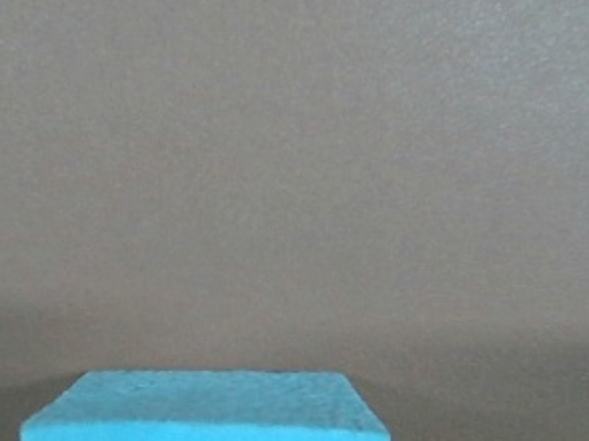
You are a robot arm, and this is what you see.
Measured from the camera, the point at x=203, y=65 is 7.0 inches away.
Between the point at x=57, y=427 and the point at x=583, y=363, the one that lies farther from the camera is the point at x=583, y=363.
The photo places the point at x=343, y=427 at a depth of 4.7 inches.
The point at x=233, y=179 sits 7.1 inches from the camera.
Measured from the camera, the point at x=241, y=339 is 7.2 inches away.
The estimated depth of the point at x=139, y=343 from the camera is 7.1 inches.
